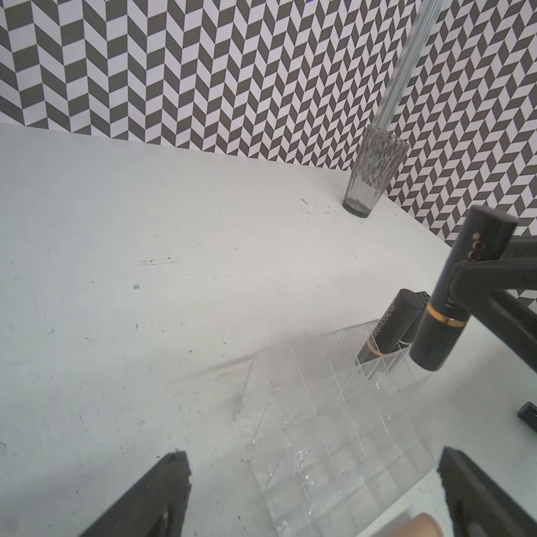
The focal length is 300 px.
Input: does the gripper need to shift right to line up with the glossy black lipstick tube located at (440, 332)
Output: yes
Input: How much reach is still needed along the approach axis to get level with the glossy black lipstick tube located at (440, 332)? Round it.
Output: 7 centimeters ahead.
